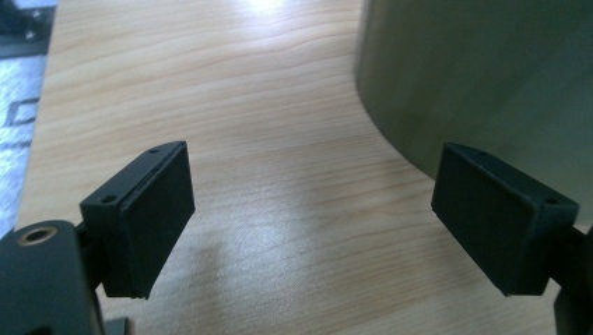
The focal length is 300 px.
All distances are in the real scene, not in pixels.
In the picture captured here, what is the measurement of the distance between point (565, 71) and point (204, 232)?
0.403 ft

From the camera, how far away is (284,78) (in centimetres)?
16.3

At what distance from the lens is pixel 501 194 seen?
0.070m

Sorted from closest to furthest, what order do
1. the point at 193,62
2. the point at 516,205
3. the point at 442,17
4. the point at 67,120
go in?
1. the point at 516,205
2. the point at 442,17
3. the point at 67,120
4. the point at 193,62

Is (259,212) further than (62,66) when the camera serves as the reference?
No

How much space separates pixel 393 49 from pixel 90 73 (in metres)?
0.152

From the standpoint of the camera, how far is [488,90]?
96mm

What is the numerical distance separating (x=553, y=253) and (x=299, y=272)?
2.83 inches

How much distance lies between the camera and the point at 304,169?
0.434 ft

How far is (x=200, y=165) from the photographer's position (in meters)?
0.131

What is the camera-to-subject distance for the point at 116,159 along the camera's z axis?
130 millimetres

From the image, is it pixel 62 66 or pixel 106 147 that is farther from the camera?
pixel 62 66

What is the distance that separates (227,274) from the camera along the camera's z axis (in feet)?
0.350

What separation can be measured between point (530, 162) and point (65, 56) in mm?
221

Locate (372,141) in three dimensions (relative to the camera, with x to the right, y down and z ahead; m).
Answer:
(0.037, -0.012, 0.142)

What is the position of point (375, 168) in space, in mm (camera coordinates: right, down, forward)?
(36, 1, 134)

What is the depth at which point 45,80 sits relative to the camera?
0.154m

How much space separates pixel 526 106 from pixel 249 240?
0.334ft

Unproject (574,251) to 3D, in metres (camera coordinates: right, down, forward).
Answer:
(0.056, 0.017, 0.060)

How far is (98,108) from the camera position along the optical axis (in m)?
0.146

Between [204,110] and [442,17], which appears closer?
[442,17]

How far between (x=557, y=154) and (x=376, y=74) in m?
0.073

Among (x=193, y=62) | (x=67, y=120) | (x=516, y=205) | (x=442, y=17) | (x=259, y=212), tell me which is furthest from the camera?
(x=193, y=62)
